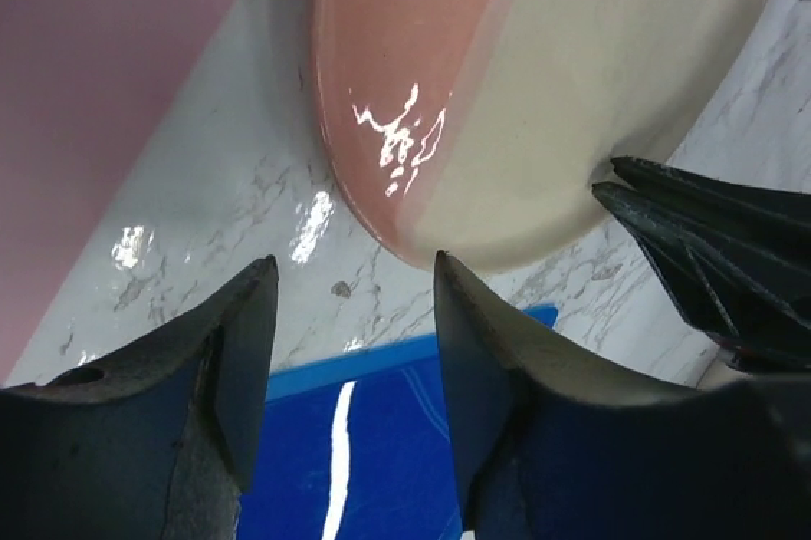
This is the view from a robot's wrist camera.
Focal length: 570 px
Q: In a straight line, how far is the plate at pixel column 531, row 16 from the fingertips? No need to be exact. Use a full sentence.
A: The gap from the gripper tips to the plate at pixel column 531, row 16 is around 10 centimetres.
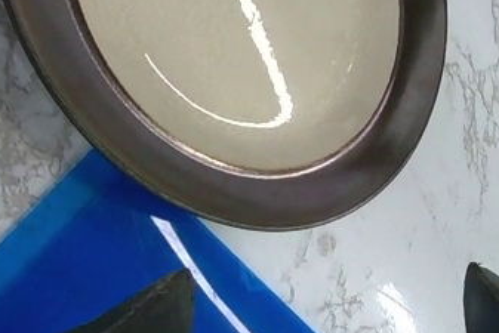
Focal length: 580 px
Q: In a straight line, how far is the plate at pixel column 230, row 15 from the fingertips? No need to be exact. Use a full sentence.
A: The gap from the gripper tips to the plate at pixel column 230, row 15 is around 17 centimetres.
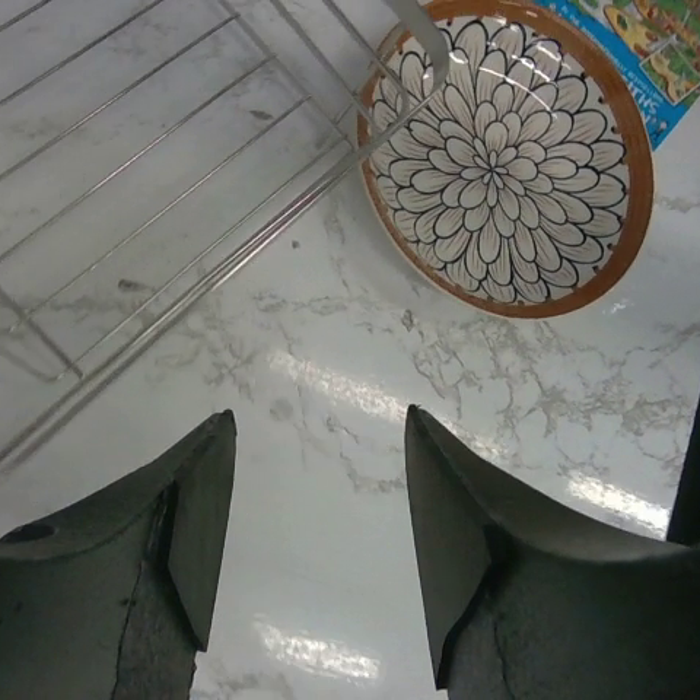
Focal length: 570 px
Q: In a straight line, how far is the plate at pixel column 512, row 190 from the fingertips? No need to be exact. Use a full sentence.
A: The gap from the gripper tips to the plate at pixel column 512, row 190 is around 29 centimetres.
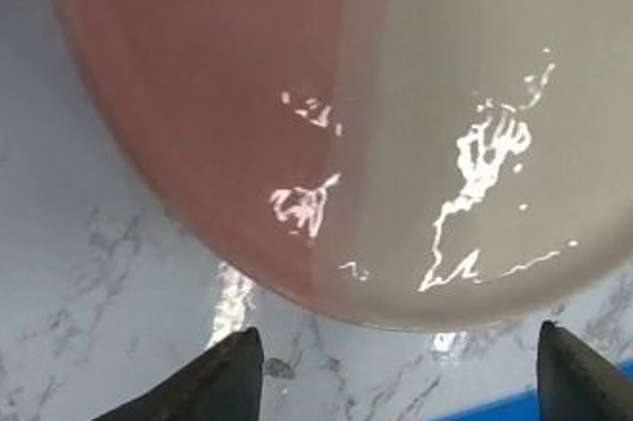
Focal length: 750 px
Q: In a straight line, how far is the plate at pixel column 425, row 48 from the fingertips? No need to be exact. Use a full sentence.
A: The gap from the gripper tips to the plate at pixel column 425, row 48 is around 7 centimetres.
